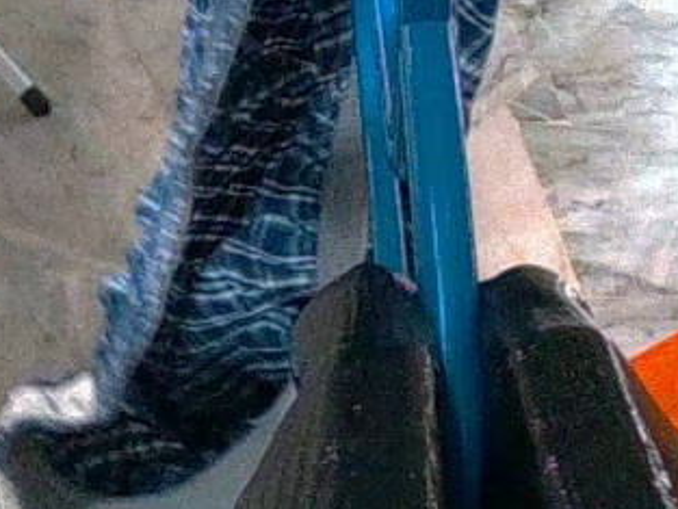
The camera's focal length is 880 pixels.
[INFO] depth of the point at x=473, y=328 (mm): 84
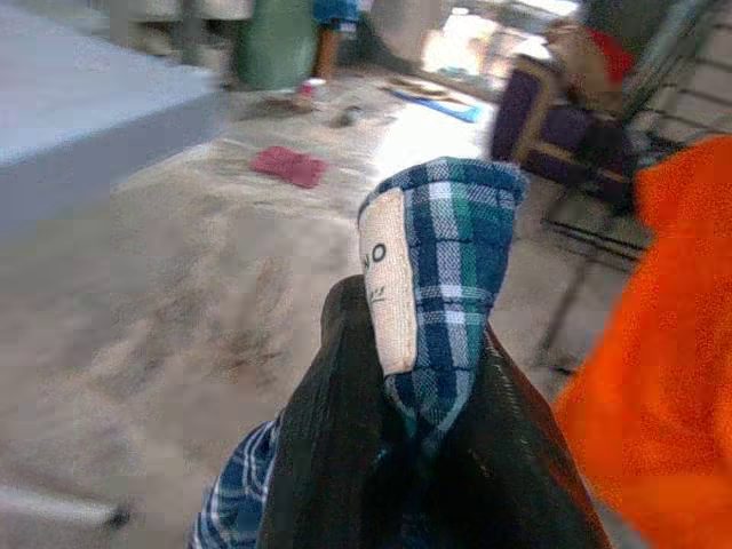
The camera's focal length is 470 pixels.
[INFO] depth of the point at x=471, y=264 (mm): 62
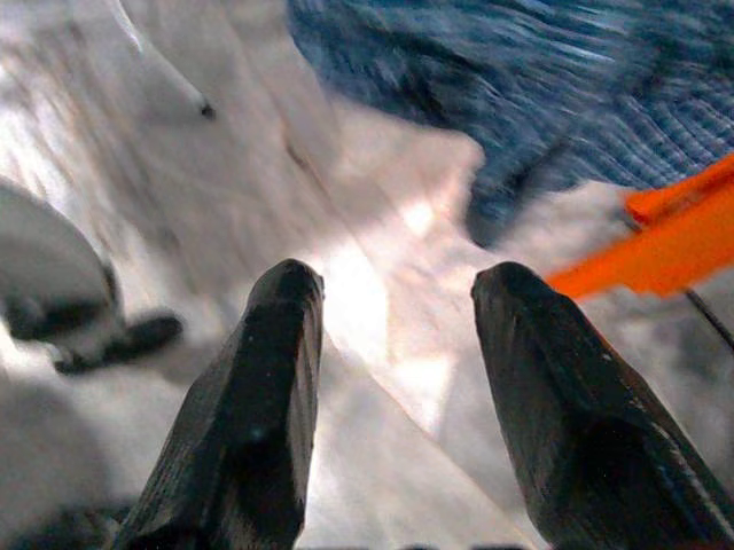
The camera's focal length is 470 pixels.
[INFO] depth of the point at x=83, y=186 (mm): 852
